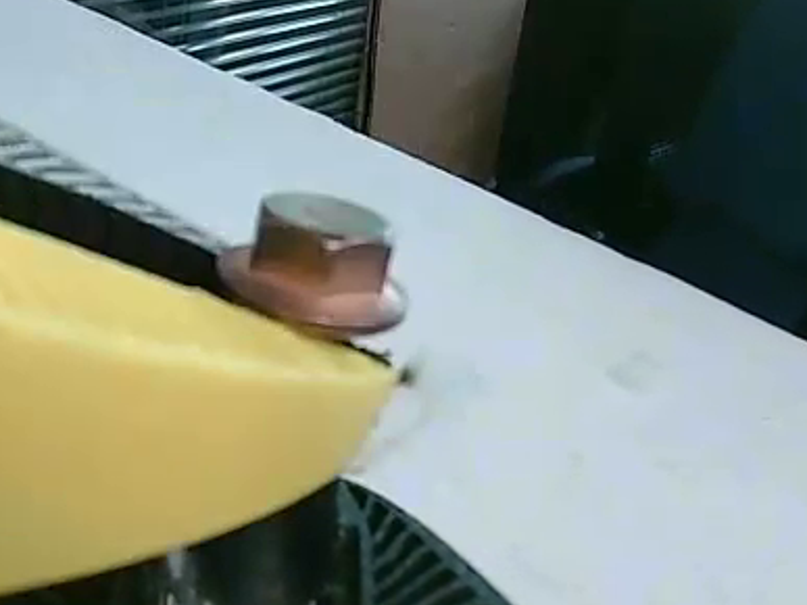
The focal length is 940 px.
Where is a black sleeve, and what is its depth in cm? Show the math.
Position in the image: (247, 595)
Edges: (172, 583), (318, 592)
Size in pixels = √((318 − 172)² + (592 − 583)²) = 146 px
Actual size ≈ 1.9 cm
Distance from the camera = focal length × actual size / size in pixels = 940 × 1.9 / 146 = 12.2 cm
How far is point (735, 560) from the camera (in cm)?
31.1
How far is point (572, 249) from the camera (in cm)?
46.6
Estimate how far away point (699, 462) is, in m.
0.349
